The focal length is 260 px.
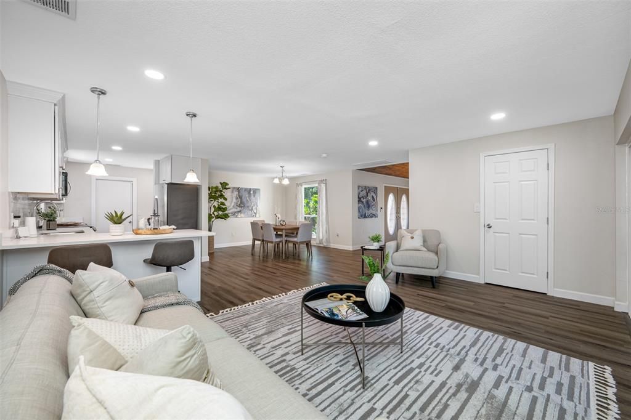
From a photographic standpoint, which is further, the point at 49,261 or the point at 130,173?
the point at 130,173

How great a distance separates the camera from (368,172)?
813 cm

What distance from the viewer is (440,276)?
15.2 ft

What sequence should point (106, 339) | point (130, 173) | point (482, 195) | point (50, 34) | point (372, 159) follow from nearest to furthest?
point (106, 339), point (50, 34), point (482, 195), point (372, 159), point (130, 173)

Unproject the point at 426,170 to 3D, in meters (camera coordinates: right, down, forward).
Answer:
(2.08, -0.75, 4.86)

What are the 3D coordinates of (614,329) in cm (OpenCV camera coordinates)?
(302, 121, 261)

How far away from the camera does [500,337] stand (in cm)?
244

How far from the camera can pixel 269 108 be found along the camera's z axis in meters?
2.98

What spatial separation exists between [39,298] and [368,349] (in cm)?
217

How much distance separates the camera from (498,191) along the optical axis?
13.3 feet

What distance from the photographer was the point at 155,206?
11.7 feet

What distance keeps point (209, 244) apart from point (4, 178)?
14.5 ft

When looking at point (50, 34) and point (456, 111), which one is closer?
point (50, 34)

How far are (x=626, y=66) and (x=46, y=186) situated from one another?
5.30m

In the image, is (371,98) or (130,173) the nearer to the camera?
(371,98)

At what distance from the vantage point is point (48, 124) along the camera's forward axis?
2543mm

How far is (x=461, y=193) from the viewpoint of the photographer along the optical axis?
14.5 feet

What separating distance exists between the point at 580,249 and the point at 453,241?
1552 mm

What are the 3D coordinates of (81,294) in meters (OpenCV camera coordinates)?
(-1.28, 0.46, 1.41)

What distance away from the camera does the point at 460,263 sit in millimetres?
4430

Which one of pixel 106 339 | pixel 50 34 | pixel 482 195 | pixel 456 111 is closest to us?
pixel 106 339

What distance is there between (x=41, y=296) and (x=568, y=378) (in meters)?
3.25

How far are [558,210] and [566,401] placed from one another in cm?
287
